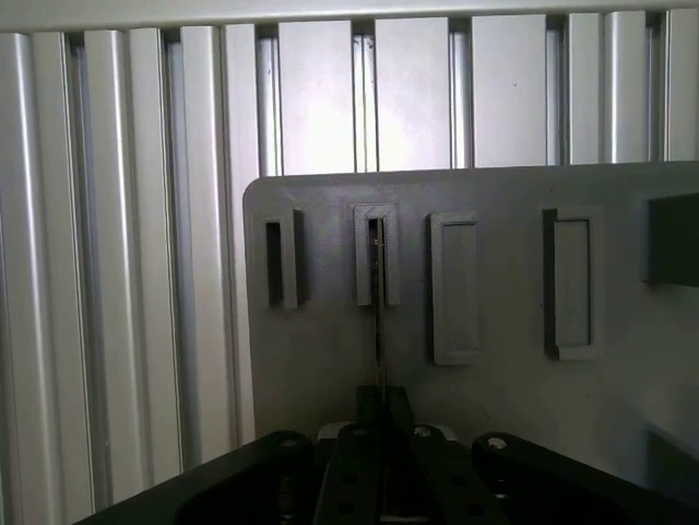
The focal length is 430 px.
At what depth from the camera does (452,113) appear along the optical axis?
178 millimetres

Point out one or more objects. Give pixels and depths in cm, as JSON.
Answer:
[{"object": "ribbed bench", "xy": [109, 273], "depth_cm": 18.1}]

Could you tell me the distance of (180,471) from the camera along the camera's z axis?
18.4 cm

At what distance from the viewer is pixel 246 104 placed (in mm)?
178

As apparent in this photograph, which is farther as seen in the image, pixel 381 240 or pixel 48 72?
pixel 48 72

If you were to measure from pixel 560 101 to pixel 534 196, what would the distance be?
0.04 m

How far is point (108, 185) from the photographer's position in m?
0.18

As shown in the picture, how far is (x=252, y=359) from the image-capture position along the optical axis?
174 mm

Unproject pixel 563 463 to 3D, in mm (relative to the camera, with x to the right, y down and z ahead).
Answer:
(46, 42, 91)

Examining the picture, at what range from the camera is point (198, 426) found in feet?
0.61

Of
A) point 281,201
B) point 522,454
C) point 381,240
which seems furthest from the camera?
point 281,201

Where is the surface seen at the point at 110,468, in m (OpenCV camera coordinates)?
(-0.104, 0.088, 0.186)

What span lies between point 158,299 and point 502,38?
0.18 meters

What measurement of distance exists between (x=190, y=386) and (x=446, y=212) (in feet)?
0.43

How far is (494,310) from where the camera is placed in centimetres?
17.1

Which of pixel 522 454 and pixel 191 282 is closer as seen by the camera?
pixel 522 454

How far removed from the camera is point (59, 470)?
185 mm

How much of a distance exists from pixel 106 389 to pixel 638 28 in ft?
0.88
